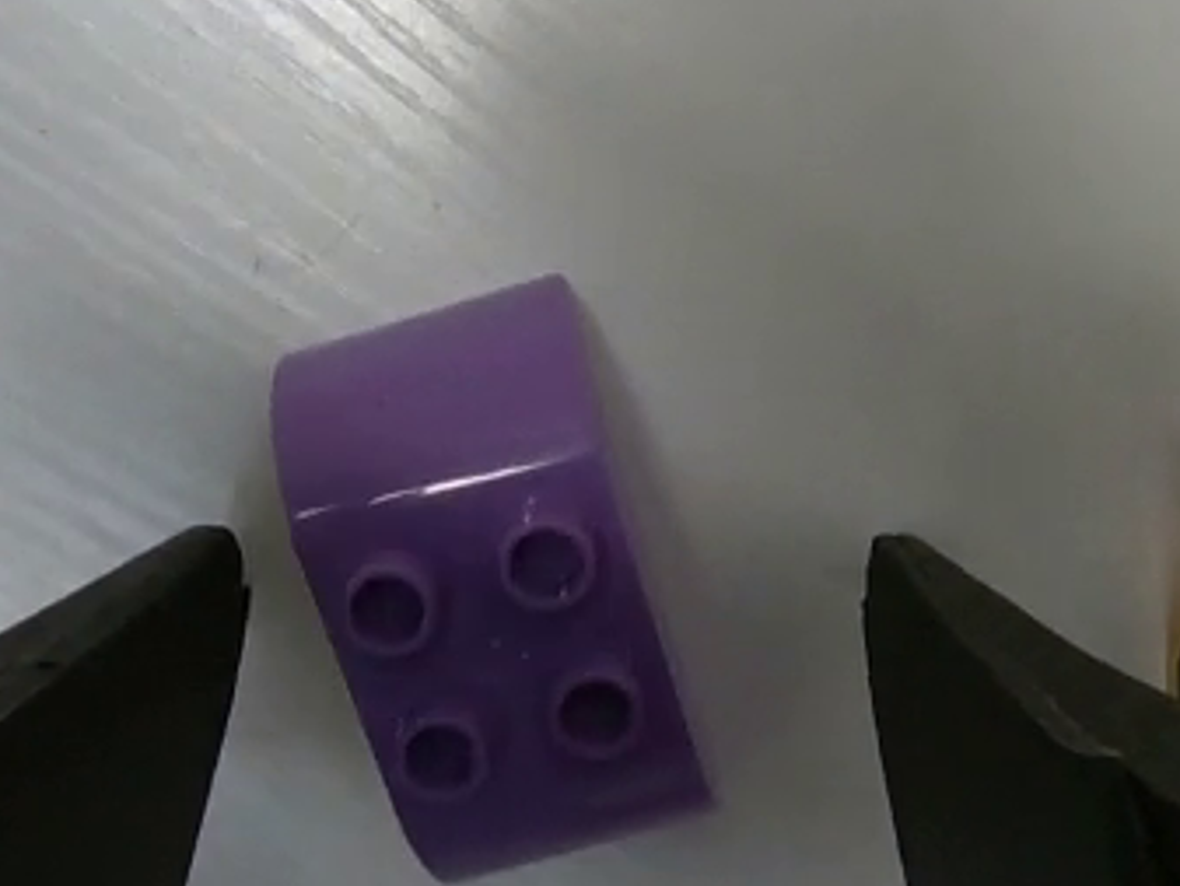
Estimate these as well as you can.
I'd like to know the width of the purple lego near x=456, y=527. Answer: 1.2 in.
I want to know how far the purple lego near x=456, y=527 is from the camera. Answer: 5.2 in.
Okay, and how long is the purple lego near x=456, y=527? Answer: 2.2 in.
